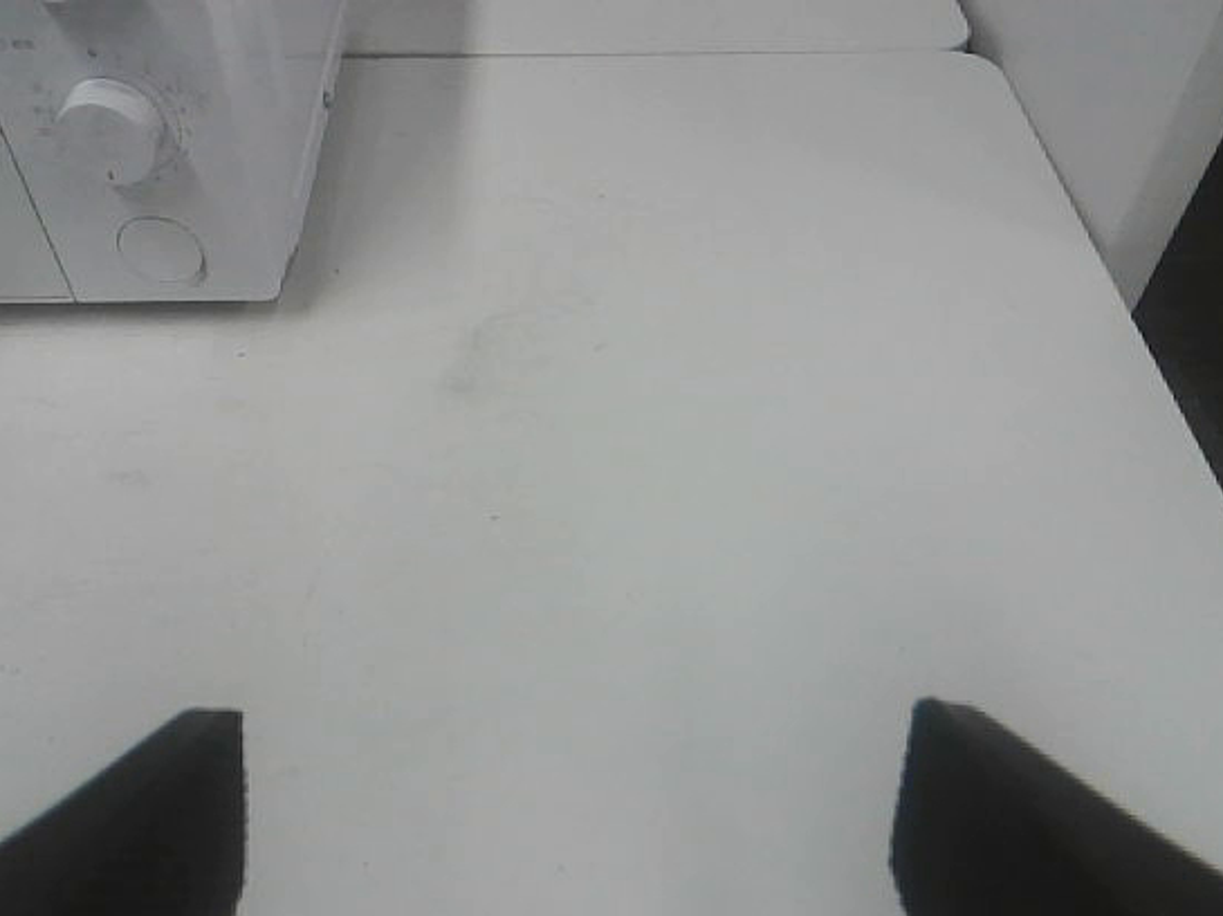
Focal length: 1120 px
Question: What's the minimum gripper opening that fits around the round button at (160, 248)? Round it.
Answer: 4cm

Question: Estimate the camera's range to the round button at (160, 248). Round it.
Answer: 49cm

